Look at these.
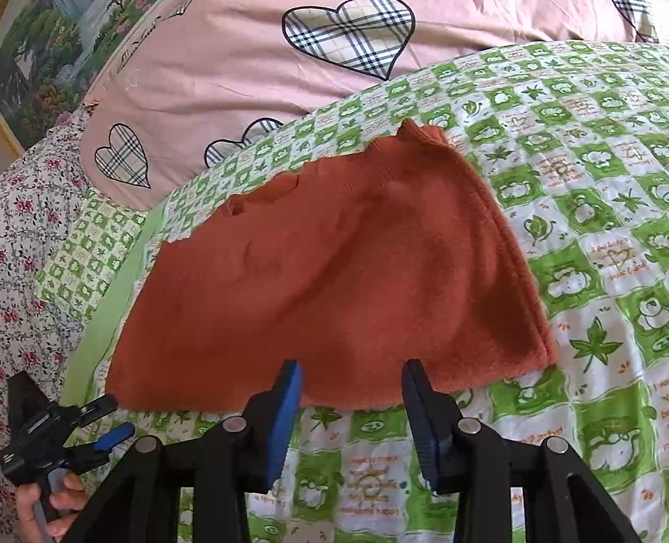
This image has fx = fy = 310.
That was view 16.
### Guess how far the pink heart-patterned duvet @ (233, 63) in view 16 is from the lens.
Approx. 0.420 m.

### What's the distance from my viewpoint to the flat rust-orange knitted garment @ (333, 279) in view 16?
Approx. 0.229 m.

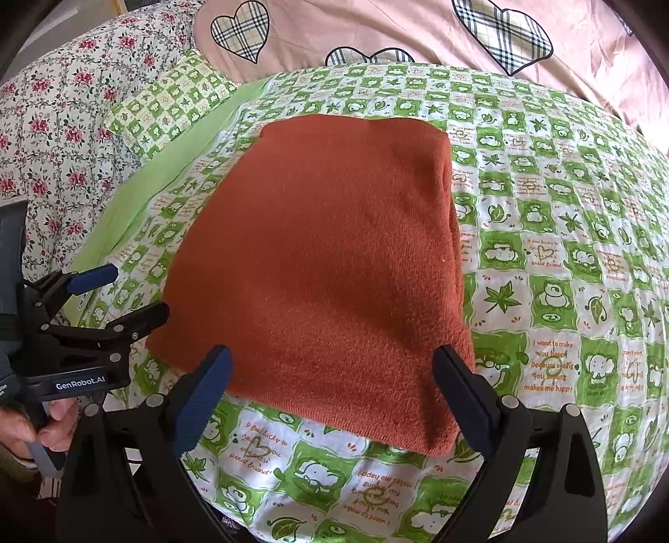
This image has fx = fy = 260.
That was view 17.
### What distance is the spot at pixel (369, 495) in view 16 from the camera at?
Approx. 0.123 m.

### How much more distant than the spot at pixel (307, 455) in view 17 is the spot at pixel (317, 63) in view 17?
Approx. 0.314 m.

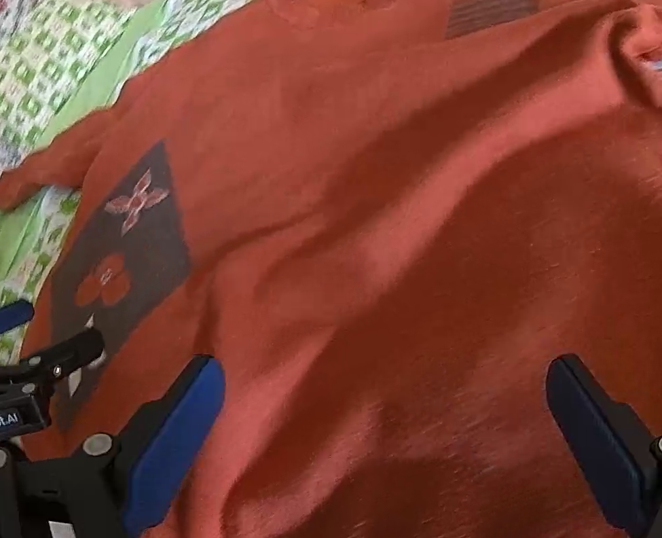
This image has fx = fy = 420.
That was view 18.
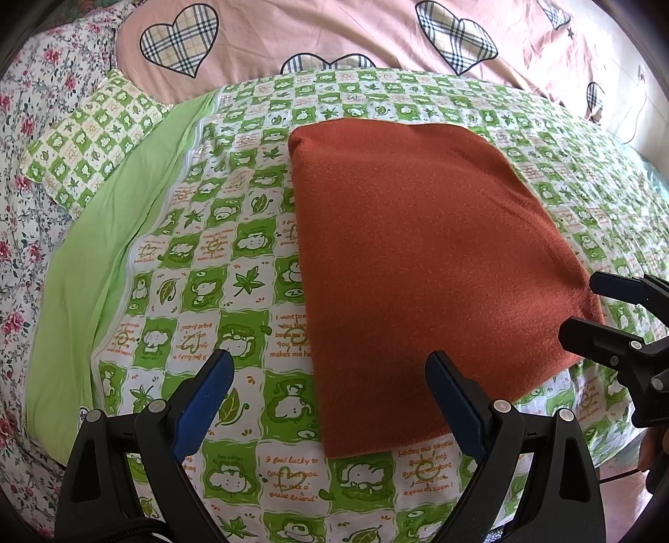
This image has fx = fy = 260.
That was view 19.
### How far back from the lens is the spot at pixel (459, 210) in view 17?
Approx. 0.212 m.

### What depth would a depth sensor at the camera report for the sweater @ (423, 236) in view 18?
Approx. 0.180 m.

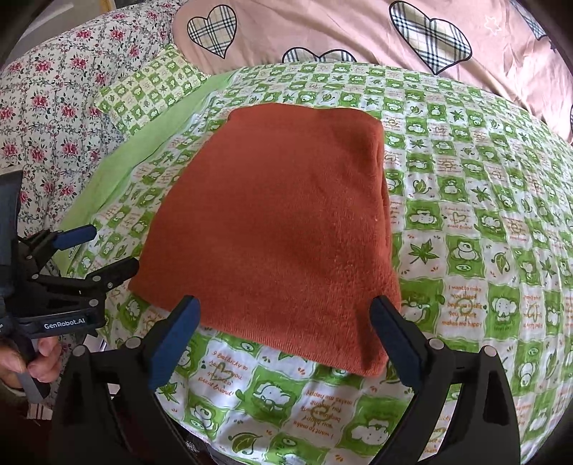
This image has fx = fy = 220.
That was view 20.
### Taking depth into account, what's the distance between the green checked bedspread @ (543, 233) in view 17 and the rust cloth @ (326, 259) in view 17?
Approx. 0.189 m.

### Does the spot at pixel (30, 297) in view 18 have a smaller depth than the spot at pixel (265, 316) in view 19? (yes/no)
No.

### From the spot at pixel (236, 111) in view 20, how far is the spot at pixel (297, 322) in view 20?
Approx. 0.312 m.

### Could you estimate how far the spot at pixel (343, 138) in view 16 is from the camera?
Approx. 0.391 m.

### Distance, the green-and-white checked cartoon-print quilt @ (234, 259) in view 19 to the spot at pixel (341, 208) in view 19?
Approx. 0.103 m.

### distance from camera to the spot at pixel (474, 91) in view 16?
Approx. 0.294 m.

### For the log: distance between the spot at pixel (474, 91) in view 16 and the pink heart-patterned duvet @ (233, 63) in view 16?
Approx. 0.394 m.

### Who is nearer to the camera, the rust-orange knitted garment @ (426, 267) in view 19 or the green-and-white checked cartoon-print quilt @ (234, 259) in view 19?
The rust-orange knitted garment.

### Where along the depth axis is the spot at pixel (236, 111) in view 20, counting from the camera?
Approx. 0.301 m.

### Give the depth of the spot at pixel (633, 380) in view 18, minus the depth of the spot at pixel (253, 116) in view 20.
-0.181 m.

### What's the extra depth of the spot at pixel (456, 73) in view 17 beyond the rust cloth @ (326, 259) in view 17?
Approx. 0.163 m.

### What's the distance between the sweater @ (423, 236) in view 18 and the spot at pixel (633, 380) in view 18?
Approx. 0.107 m.

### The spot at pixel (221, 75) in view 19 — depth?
Approx. 0.399 m.

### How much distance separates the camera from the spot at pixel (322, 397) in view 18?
Approx. 0.173 m.

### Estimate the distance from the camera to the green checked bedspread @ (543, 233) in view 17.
Approx. 0.165 m.

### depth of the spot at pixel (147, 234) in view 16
Approx. 0.640 m.

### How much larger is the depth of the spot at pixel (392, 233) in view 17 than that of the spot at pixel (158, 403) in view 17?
Approx. 0.092 m.

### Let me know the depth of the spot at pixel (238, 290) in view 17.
Approx. 0.164 m.

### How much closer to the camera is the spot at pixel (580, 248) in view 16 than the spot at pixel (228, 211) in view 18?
0.114 m.

